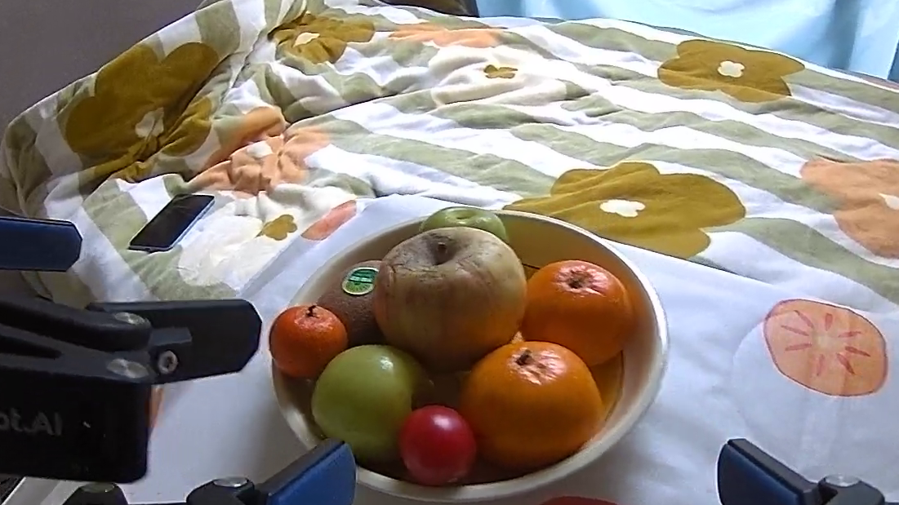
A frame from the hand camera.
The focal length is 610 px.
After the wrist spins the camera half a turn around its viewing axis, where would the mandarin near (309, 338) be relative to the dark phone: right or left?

left

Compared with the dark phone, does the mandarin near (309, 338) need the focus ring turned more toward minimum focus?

yes

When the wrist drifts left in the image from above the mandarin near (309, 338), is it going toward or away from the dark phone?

toward

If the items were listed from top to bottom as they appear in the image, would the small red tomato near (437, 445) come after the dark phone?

yes

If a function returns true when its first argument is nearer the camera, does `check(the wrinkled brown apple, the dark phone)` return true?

yes

